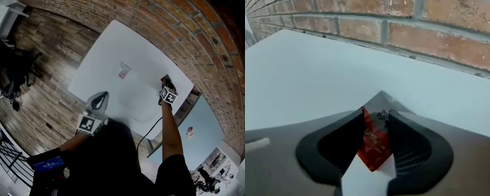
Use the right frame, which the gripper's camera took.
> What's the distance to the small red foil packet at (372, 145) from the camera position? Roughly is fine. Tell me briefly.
12 centimeters.
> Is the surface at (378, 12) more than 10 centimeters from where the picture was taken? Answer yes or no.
yes
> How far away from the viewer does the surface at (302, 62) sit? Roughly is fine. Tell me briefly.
The camera is 20 centimeters from the surface at (302, 62).
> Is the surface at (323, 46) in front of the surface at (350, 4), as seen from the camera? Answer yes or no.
no
